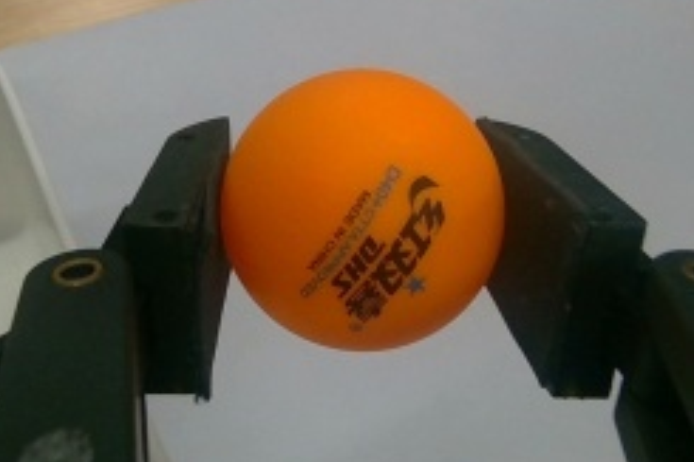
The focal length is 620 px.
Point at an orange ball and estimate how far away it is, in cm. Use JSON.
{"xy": [361, 185], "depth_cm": 8.2}
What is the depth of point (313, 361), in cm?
24.8
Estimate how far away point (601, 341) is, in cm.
7.8
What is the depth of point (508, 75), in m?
0.36
